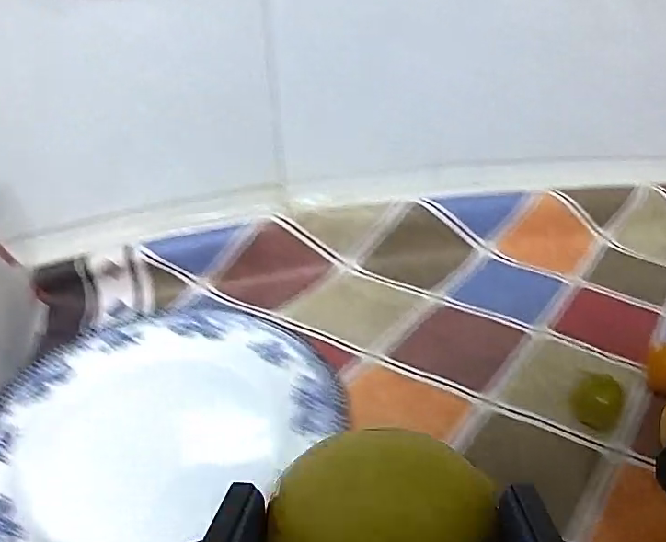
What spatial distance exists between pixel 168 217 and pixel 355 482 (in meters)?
0.34

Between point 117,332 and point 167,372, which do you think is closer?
point 167,372

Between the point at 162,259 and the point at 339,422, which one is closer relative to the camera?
the point at 339,422

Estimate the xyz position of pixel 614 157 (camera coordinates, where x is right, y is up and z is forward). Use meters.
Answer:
(0.248, 0.109, 0.456)

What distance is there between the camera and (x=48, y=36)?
1.085 ft

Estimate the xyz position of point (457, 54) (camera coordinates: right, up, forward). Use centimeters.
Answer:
(8.8, 16.3, 39.2)

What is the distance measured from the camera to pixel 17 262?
0.36 metres

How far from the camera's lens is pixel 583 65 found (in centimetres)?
40.9

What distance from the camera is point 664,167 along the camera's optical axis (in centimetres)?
46.1

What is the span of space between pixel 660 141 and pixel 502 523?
47.6cm

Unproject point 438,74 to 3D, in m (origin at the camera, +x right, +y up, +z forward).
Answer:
(0.075, 0.148, 0.398)

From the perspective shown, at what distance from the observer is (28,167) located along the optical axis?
37.2 centimetres

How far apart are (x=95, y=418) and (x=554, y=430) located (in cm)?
25.4

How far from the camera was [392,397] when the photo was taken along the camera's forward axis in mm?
299

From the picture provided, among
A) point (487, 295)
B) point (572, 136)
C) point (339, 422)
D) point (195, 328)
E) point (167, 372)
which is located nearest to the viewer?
point (339, 422)

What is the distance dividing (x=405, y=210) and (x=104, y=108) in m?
0.23

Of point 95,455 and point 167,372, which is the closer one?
point 95,455

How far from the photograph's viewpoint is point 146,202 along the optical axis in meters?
0.41

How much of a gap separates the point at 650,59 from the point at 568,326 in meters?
0.26

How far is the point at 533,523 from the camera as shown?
0.293 feet

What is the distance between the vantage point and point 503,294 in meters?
0.38

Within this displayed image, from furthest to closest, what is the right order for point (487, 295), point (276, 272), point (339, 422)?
point (276, 272) > point (487, 295) > point (339, 422)

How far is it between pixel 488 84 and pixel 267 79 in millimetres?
166
